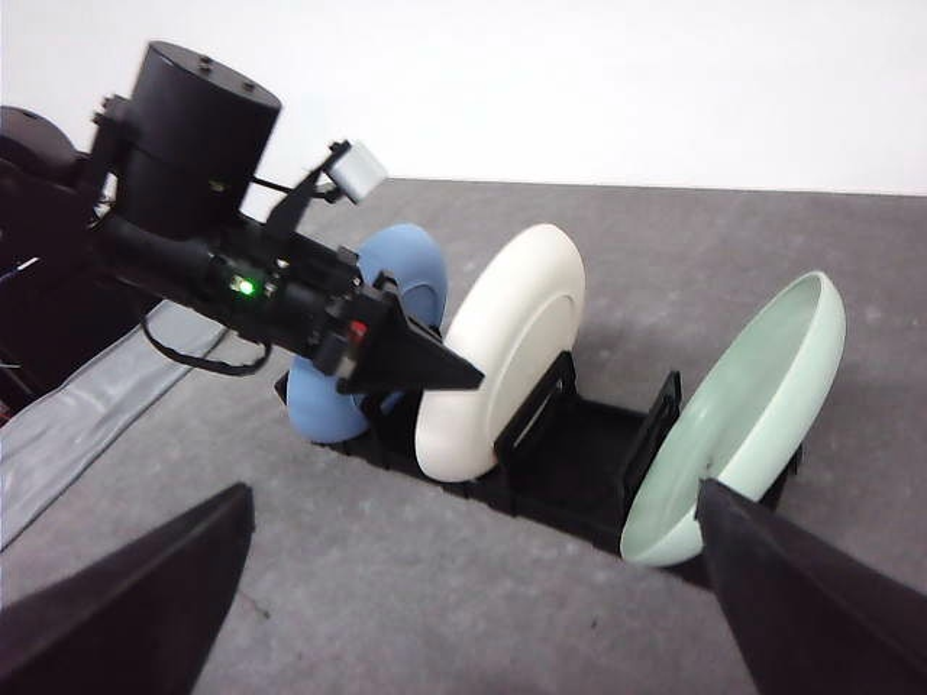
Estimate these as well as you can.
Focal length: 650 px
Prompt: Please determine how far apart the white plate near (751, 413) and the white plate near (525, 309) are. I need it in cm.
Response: around 17.2 cm

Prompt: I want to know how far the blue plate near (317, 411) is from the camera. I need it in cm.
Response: around 51.1 cm

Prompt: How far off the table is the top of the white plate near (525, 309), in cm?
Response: around 19.7 cm

